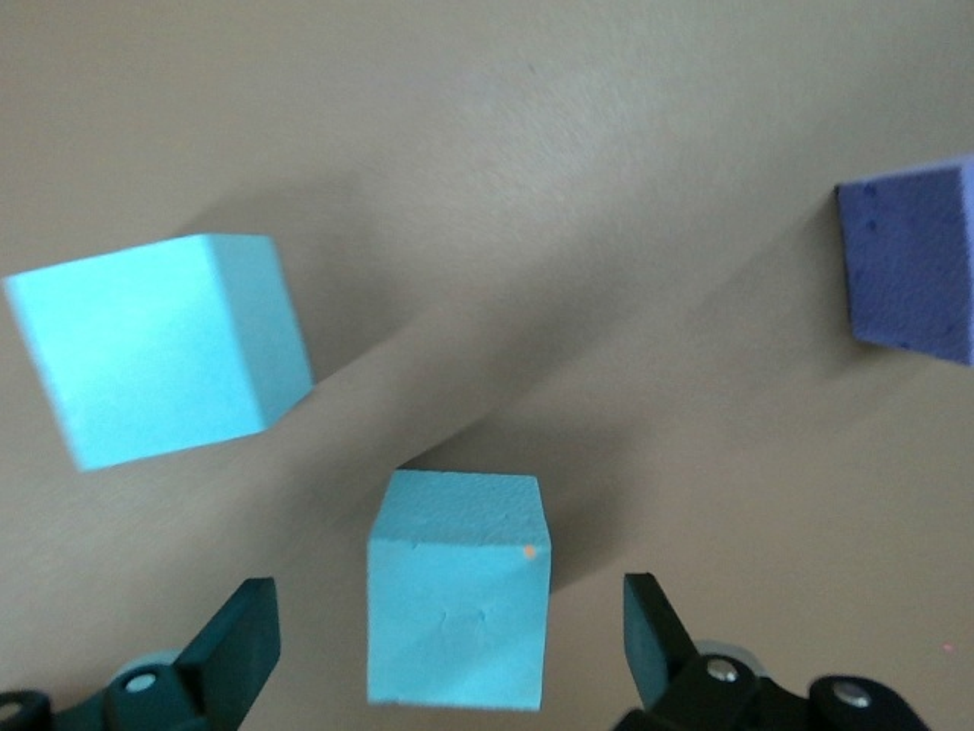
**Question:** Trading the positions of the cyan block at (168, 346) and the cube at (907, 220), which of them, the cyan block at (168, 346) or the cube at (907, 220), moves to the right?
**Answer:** the cyan block

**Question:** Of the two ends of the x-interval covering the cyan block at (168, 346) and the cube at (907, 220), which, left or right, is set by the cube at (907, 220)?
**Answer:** right

